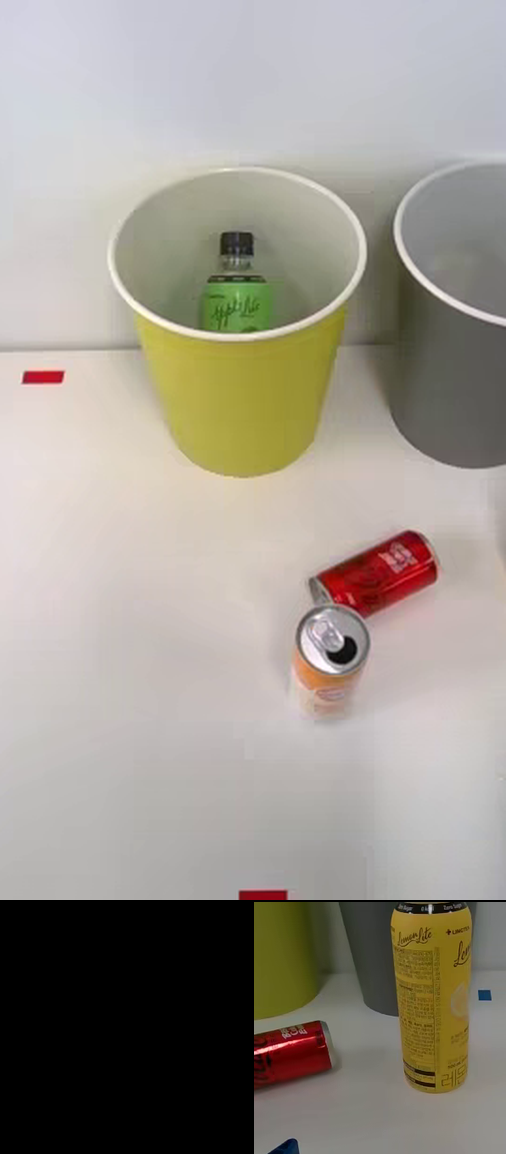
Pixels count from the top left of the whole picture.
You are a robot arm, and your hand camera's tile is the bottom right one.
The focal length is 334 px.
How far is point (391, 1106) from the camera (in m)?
0.307
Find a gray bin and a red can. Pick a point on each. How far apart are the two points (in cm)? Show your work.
Gray bin: pixel (373, 904), depth: about 36.6 cm
Red can: pixel (277, 1055), depth: about 31.3 cm
Difference across the image: about 18.5 cm
Depth difference = 36.6 - 31.3 = 5.3 cm
Distance = sqrt(difference across the image^2 + depth difference^2) = sqrt(18.5^2 + 5.3^2) = 19.2 cm
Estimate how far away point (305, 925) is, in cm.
45.8
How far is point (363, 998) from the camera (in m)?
0.485
